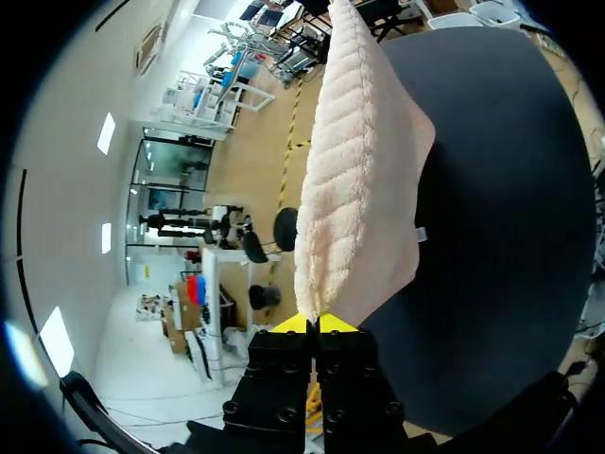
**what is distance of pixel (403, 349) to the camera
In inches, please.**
Approximately 14.5in

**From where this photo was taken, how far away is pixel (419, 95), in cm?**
Approximately 36.3cm

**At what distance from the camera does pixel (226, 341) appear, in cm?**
Approximately 219.6cm

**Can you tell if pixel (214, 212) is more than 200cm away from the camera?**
Yes

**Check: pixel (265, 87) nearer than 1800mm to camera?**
No

